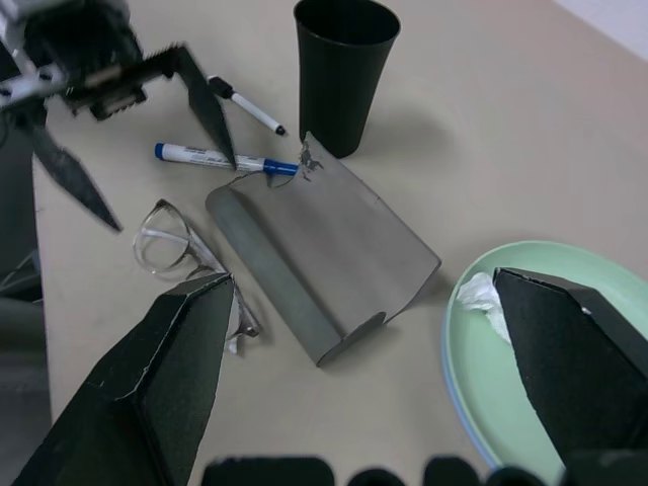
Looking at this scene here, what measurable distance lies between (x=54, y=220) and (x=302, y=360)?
0.216 m

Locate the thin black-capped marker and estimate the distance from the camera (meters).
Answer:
(248, 108), 0.387 meters

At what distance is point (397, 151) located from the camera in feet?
1.245

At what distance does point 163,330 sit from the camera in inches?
2.71

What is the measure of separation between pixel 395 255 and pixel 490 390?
0.106 m

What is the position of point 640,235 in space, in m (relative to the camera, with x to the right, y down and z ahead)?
(0.292, -0.007, 0.357)

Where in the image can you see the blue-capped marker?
[223, 158]

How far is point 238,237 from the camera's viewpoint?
0.279 m

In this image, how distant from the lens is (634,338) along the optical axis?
0.065 metres

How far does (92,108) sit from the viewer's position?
241mm

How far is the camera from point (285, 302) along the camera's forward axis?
0.255m

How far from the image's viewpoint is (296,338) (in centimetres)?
26.6

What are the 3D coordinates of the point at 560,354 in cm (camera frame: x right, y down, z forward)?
(4.7, 2.1, 7.6)

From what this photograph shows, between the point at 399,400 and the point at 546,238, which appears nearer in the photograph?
the point at 399,400

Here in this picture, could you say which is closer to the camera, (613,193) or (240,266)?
(240,266)

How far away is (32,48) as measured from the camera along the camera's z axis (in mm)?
200

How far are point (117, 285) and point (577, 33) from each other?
67.6 cm

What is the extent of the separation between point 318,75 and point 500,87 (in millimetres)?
276

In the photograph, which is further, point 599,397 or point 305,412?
point 305,412
